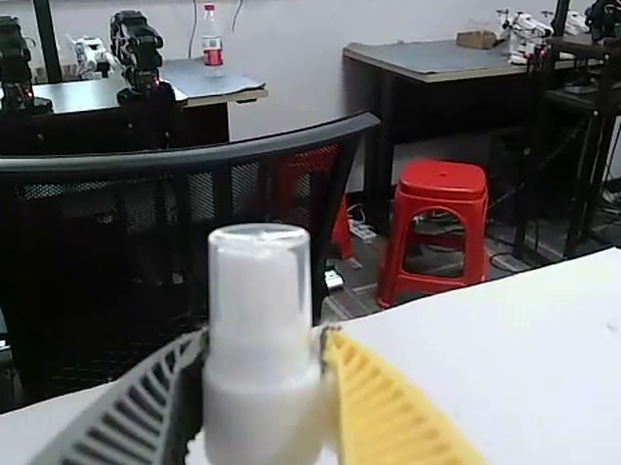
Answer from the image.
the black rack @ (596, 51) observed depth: 2.05 meters
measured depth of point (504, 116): 2.51 meters
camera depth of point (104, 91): 1.01 meters
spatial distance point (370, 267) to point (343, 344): 1.97 meters
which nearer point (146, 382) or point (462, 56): Point (146, 382)
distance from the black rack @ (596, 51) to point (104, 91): 1.69 meters
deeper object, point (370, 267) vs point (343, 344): Point (370, 267)
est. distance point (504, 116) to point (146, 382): 2.59 meters
